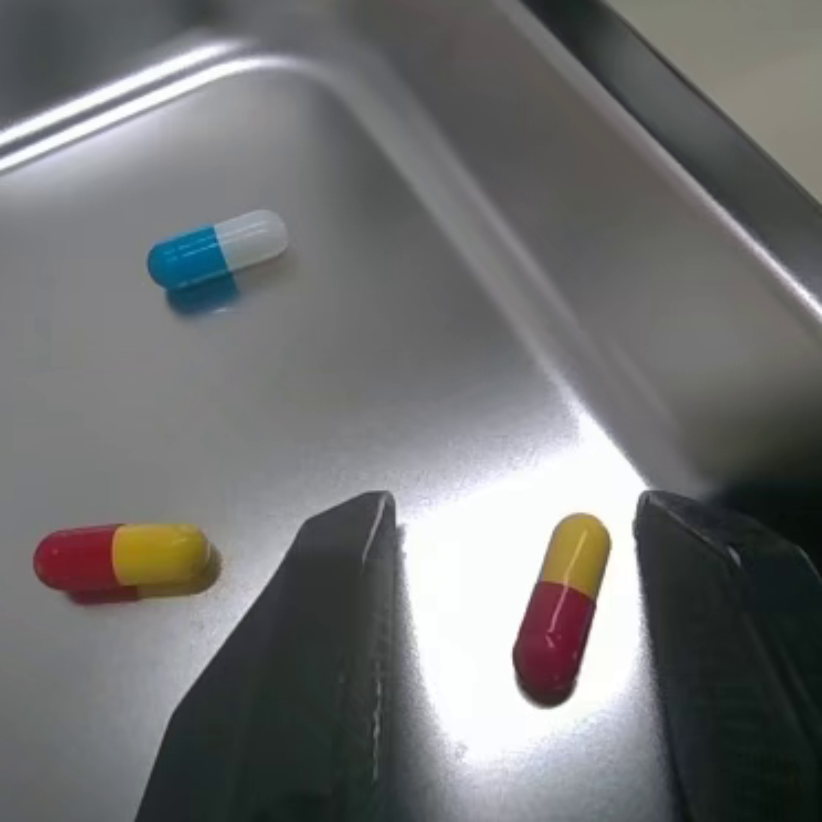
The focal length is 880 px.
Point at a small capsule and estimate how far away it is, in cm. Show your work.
Location: (553, 635)
Opposite edges: (536, 697), (584, 515)
Span in the image = √((584 - 536)² + (697 - 515)²) = 188 px
Actual span ≈ 2.2 cm
Depth = focal length × actual span / span in the image = 880 × 2.2 / 188 = 10.3 cm
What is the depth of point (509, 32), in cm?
11.6
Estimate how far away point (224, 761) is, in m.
0.061
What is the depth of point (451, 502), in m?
0.108
